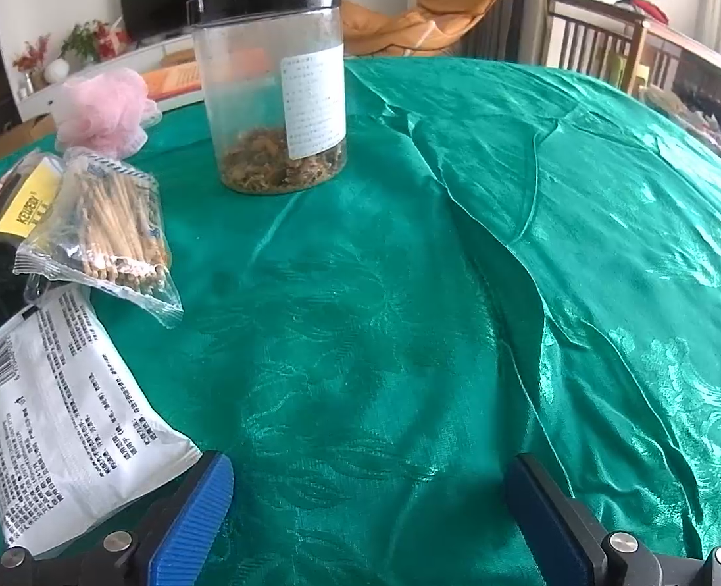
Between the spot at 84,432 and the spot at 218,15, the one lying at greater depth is the spot at 218,15.
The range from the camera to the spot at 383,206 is 20.2 cm.
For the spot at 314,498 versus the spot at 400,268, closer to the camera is the spot at 314,498.
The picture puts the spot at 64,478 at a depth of 8.9 cm.
